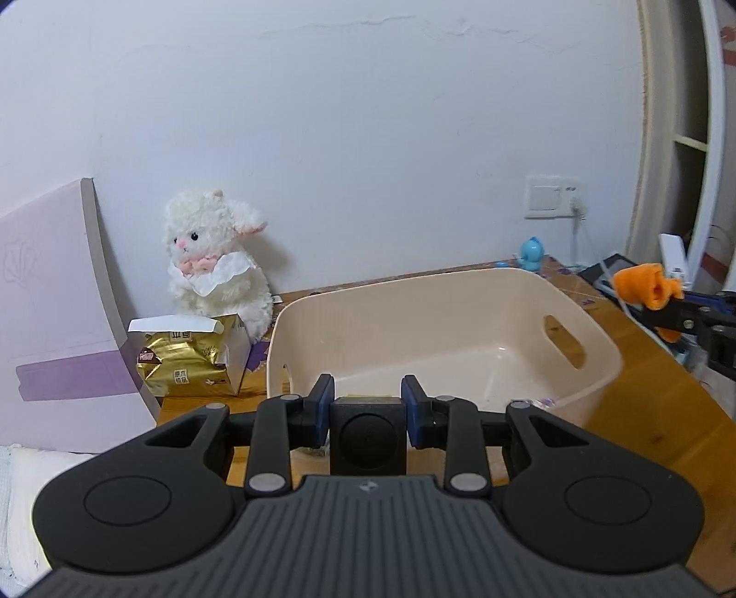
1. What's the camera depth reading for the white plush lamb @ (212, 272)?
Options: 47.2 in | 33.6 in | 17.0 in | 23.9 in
17.0 in
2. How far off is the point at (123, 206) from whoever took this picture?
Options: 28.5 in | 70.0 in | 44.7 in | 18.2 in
18.2 in
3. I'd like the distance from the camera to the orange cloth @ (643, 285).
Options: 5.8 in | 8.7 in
5.8 in
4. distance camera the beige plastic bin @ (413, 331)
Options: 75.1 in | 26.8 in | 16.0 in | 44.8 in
16.0 in
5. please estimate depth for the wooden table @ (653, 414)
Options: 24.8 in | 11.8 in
11.8 in
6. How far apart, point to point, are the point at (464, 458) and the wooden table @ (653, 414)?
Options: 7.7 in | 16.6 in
16.6 in
